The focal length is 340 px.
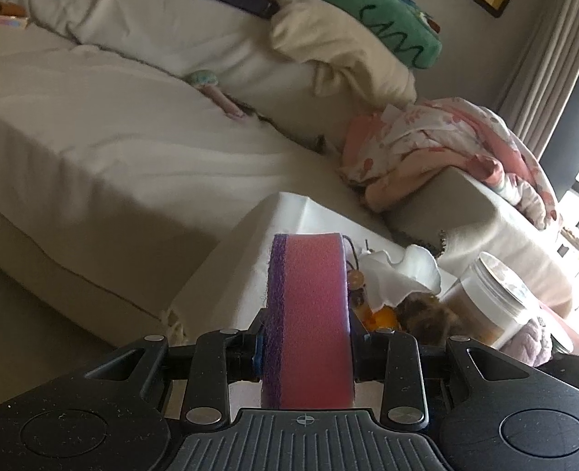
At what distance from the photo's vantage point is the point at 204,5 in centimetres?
83.1

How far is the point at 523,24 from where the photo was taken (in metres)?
0.909

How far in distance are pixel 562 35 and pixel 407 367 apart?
114.7 cm

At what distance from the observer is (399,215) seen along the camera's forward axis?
711mm

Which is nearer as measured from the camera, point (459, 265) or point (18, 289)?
point (459, 265)

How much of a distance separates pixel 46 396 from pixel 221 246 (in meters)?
0.370

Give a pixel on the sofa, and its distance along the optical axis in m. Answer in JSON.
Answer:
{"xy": [74, 128], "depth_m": 0.451}

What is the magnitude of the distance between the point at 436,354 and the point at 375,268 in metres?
0.204

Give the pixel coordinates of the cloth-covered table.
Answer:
(230, 279)

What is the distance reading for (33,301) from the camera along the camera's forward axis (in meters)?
0.584

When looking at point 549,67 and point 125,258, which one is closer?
point 125,258

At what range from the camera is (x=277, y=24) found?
79.7cm

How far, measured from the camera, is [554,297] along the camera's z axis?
44.2 cm

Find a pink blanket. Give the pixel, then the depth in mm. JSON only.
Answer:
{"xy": [441, 151], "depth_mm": 652}

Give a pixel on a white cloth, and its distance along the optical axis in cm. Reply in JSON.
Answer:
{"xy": [399, 270], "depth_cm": 28.1}

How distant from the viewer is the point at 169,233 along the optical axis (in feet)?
1.469

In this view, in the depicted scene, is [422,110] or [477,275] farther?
[422,110]

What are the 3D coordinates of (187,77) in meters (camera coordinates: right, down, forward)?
(-0.303, -0.463, 0.904)

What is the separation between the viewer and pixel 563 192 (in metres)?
0.926

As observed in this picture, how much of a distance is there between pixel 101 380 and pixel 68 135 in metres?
0.508

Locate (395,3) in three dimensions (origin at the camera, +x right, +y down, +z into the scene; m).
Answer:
(0.297, -0.668, 0.790)
